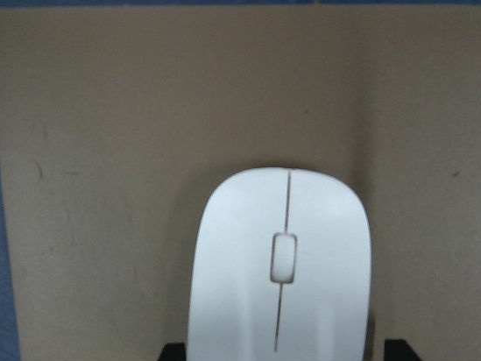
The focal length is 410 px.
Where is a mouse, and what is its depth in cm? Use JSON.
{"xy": [281, 279], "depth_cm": 13.1}
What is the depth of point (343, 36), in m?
0.134
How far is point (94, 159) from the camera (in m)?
0.146
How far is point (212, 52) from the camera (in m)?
0.137
